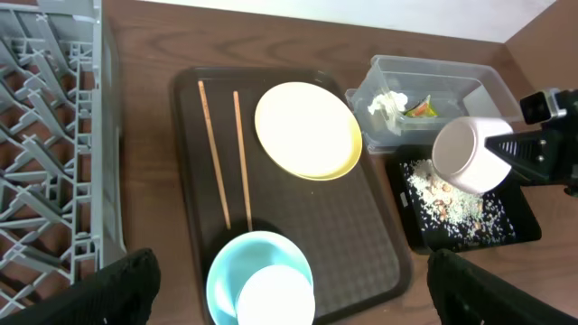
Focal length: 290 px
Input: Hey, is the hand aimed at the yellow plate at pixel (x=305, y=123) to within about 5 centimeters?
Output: no
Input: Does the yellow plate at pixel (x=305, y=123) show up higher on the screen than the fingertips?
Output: yes
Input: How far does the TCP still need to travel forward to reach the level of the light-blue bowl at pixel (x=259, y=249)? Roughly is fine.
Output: approximately 19 centimeters
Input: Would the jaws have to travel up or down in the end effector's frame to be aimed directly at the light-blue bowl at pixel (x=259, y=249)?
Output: down
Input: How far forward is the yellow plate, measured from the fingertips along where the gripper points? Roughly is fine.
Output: approximately 41 centimeters
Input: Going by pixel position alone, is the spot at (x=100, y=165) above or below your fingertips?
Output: above
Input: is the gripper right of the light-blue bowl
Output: yes
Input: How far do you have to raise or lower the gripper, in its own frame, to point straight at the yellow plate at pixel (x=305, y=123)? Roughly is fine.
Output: 9 centimeters down
